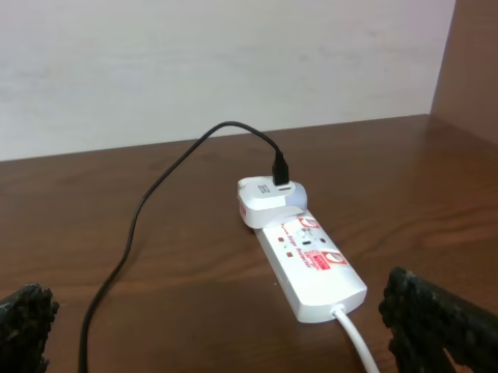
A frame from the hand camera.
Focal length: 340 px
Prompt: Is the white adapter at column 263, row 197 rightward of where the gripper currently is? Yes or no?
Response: yes

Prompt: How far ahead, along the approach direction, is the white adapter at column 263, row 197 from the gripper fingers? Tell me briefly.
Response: Still 237 mm.

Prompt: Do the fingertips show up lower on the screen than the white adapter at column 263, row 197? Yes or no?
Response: Yes.

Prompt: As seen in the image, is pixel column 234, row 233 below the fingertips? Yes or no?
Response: No.

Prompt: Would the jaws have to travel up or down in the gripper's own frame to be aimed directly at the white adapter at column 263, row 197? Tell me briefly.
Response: Move down.

